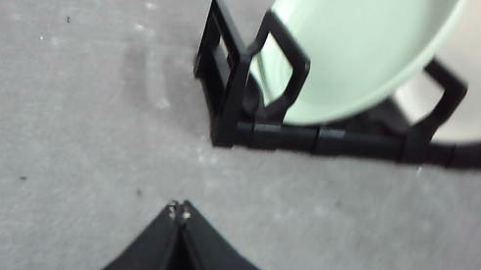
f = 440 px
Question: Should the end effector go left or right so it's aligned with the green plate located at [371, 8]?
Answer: Right.

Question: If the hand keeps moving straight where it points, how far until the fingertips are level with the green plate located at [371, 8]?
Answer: 26.4cm.

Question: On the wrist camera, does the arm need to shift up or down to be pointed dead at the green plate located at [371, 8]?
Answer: Up.

